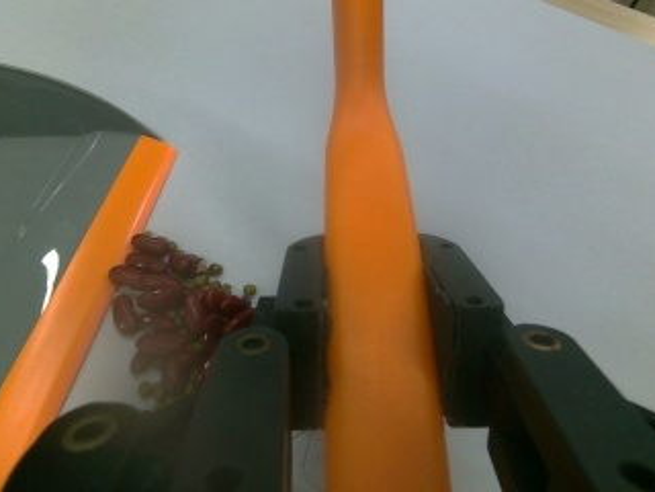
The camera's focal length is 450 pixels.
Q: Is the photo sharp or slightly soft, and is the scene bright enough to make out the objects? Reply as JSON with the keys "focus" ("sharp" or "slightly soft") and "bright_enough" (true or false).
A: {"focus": "slightly soft", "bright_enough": true}
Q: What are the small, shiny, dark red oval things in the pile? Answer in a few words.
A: Red kidney beans
Q: Please report the distance between the lens and pixel (457, 382). Use centimeters.
A: I'd estimate 7.8 cm.
Q: How far away from the viewer does the orange lip at (74, 308) sit? Use centimeters.
A: The orange lip at (74, 308) sits about 15.4 cm away.
Q: Which has the larger depth value, the beans at (166, 308) or the spot at (371, 298)?
A: The beans are the more distant one.
Q: What is the Euclidean distance between pixel (101, 318) and pixel (402, 288)? Use centimeters.
A: Around 11.4 cm.
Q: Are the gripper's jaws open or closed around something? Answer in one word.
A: Closed
